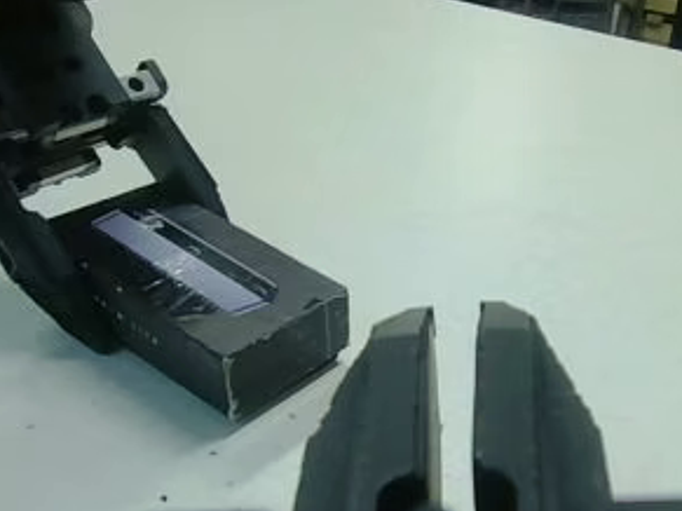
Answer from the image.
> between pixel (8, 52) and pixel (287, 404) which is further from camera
pixel (8, 52)
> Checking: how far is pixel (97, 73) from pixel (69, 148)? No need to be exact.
3 cm
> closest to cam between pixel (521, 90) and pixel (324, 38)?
pixel (521, 90)
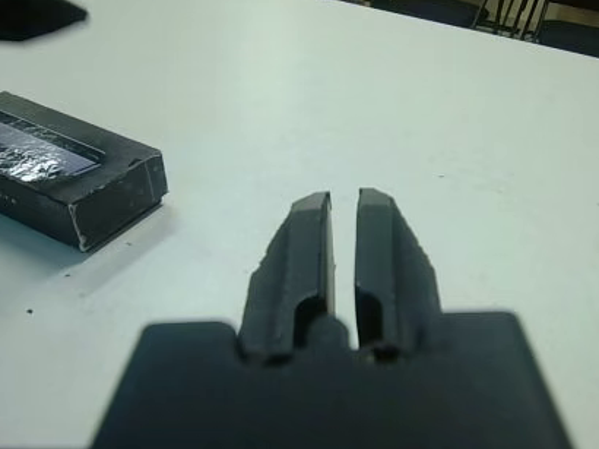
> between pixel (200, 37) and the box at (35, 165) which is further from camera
pixel (200, 37)
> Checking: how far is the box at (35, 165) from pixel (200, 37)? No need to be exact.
31 cm
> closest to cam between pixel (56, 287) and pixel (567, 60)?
pixel (56, 287)
